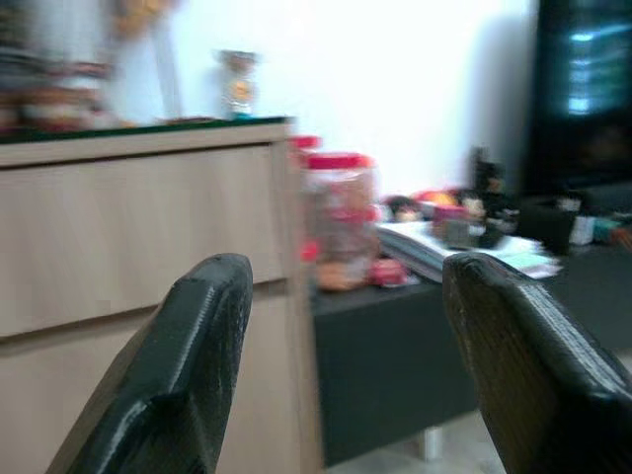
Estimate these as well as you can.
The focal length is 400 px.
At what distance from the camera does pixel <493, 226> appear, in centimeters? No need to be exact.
Roughly 84 centimeters
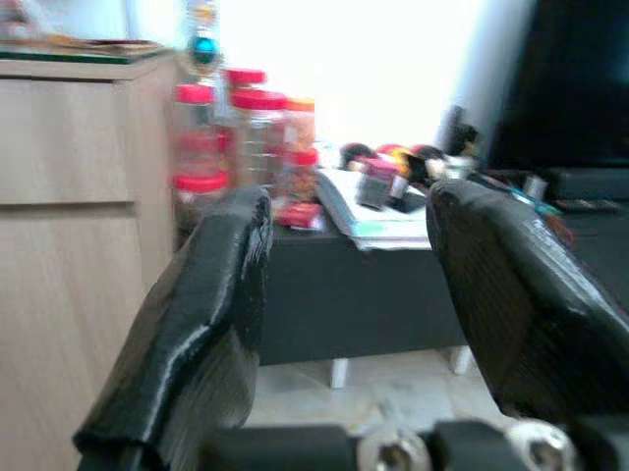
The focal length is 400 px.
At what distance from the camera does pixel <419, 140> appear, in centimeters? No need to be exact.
Roughly 120 centimeters
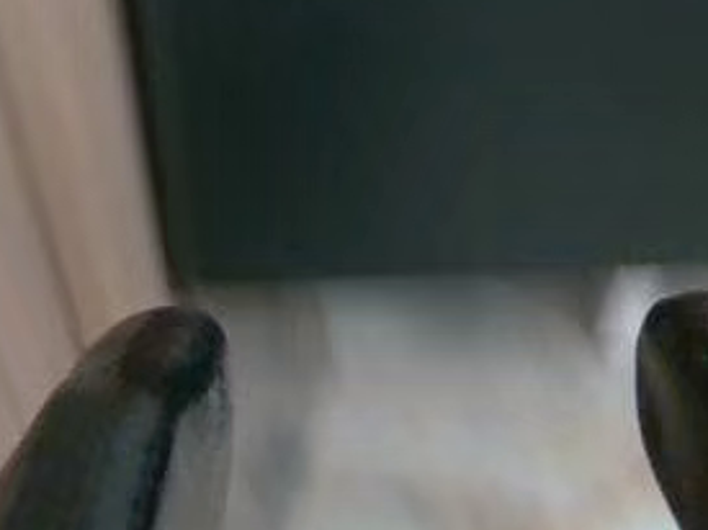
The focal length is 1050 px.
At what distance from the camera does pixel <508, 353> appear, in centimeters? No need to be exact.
Roughly 91 centimeters
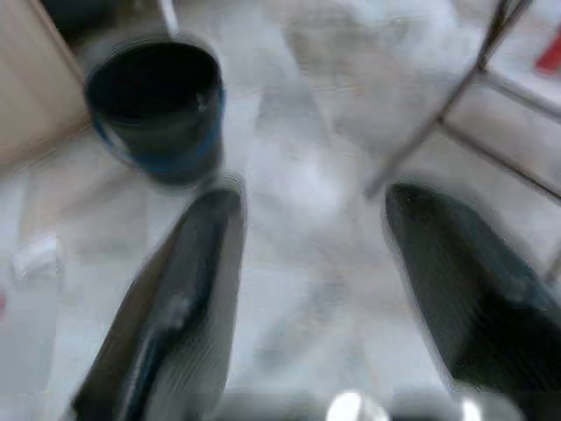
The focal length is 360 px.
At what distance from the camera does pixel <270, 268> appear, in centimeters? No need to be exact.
Roughly 86 centimeters
